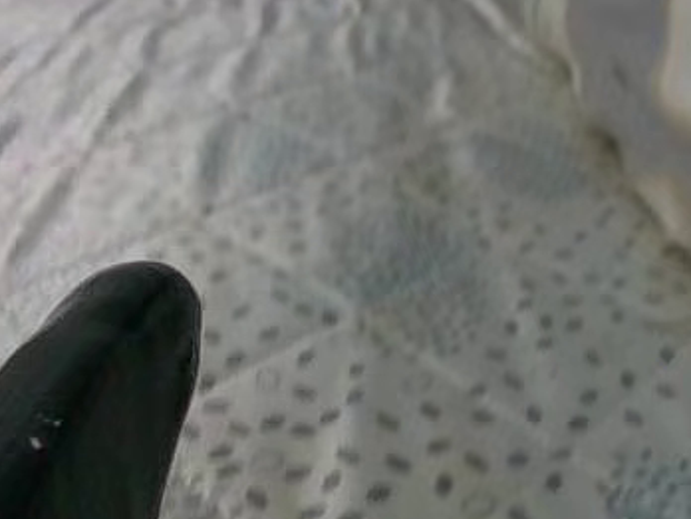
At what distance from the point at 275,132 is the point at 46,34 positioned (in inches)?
9.91

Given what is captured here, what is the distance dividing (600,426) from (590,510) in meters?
0.039

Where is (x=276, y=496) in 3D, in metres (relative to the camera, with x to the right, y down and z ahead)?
(-0.020, 0.071, 0.246)

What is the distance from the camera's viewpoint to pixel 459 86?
0.548 metres

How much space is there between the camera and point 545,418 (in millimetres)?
277

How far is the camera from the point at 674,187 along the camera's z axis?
0.330 m

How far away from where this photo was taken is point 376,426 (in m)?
0.271

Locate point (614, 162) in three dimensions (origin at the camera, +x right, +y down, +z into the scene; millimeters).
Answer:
(155, -56, 454)

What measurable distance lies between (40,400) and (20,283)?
0.953 feet

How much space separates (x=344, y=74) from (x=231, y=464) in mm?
359

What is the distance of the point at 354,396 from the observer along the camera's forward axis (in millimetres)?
283

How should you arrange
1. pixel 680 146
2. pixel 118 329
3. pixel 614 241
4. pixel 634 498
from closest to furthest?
pixel 118 329 < pixel 634 498 < pixel 680 146 < pixel 614 241

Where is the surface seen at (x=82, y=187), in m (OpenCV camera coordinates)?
(-0.130, -0.036, 0.412)

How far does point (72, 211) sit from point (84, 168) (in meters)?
0.047

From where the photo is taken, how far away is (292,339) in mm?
309

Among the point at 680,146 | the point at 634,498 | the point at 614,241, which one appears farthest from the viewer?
the point at 614,241

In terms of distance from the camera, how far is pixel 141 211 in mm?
392

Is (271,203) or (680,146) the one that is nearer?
(680,146)

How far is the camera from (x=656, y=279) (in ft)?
1.159

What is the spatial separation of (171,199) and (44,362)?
0.334 m

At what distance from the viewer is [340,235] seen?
0.376 meters

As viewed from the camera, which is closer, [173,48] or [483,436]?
[483,436]

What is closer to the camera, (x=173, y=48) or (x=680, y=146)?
(x=680, y=146)
